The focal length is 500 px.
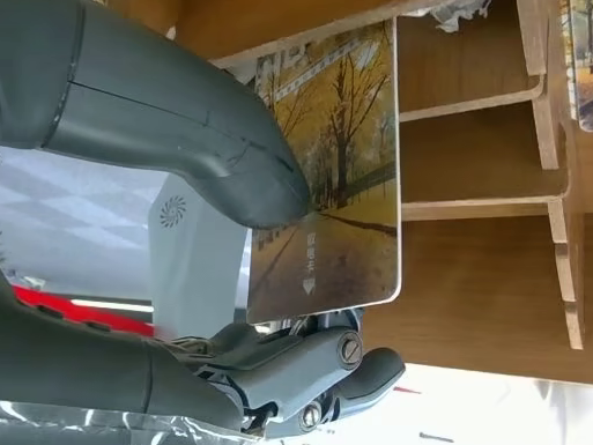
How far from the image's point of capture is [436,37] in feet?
0.39

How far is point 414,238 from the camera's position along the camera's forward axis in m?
0.20

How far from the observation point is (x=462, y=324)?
17.9 cm

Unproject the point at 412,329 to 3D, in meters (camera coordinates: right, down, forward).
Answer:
(0.044, 0.041, 0.188)

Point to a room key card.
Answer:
(331,183)

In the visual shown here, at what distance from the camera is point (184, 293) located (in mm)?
1198

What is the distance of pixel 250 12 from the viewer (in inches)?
4.86

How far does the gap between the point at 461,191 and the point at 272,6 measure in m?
0.06

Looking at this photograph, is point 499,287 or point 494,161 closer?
point 494,161

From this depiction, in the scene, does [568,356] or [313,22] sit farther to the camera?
[568,356]

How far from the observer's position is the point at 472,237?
19.0 centimetres

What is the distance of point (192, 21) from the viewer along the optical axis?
13.7cm

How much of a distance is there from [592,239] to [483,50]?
0.299 ft

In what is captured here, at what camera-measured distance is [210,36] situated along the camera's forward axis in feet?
0.43

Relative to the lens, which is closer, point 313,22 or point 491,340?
point 313,22

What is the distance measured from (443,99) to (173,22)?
0.08 meters

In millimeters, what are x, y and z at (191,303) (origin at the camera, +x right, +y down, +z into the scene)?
(-258, 200, 1216)

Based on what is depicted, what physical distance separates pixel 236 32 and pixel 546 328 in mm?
133
